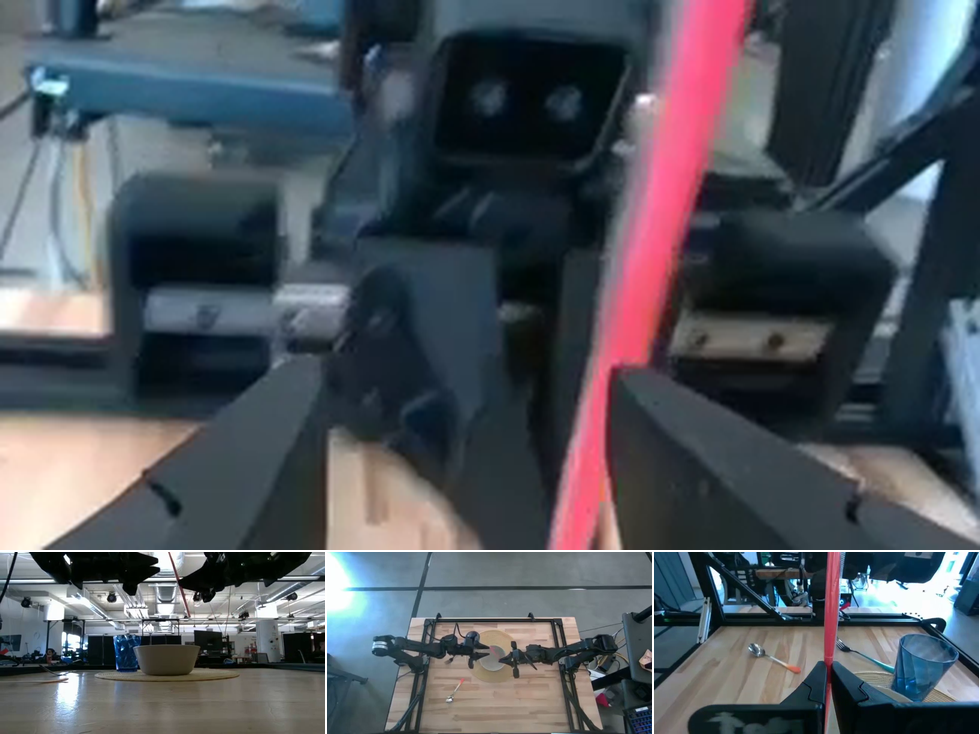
Which is closer to where the photo was taken from, the red utensil at column 670, row 225 or the spot at column 812, row 543?
=> the spot at column 812, row 543
What is the distance between the spot at column 961, row 349 and the red utensil at column 670, row 225, measured point to point? No need to be exact.
=> about 562 mm
Taking 100 mm as the threshold, is the spot at column 785, row 256 beyond it from the camera?
=> yes
The spot at column 17, row 301 is how far from the camera? No need to be exact.
=> about 699 mm
